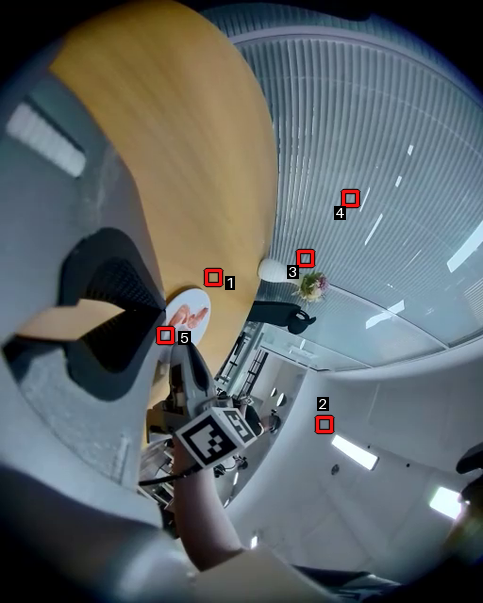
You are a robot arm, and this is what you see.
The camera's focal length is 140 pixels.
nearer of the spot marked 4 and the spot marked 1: spot marked 1
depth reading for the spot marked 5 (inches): 8.5
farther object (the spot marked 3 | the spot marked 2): spot marked 2
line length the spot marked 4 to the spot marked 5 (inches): 28.7
